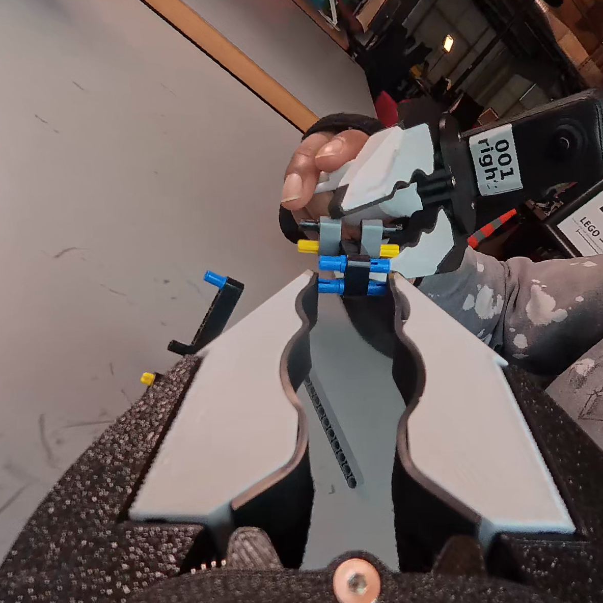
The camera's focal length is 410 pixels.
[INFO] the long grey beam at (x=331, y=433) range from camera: 26 centimetres
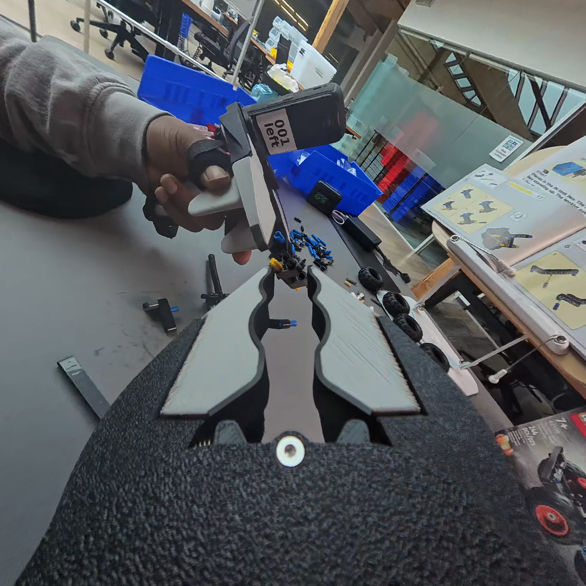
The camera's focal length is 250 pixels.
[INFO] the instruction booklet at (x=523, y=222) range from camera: 37 centimetres
